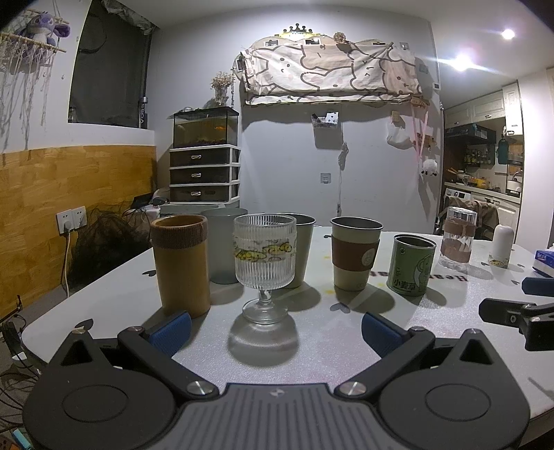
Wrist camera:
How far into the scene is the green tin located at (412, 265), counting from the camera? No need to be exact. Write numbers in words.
Thirty-five centimetres

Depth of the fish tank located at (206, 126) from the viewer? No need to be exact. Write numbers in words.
One hundred thirteen centimetres

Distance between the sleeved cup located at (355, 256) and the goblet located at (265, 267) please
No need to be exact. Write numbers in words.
Fifteen centimetres

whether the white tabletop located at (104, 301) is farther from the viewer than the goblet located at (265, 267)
Yes

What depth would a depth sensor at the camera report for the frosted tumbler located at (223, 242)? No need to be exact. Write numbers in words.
Thirty-eight centimetres

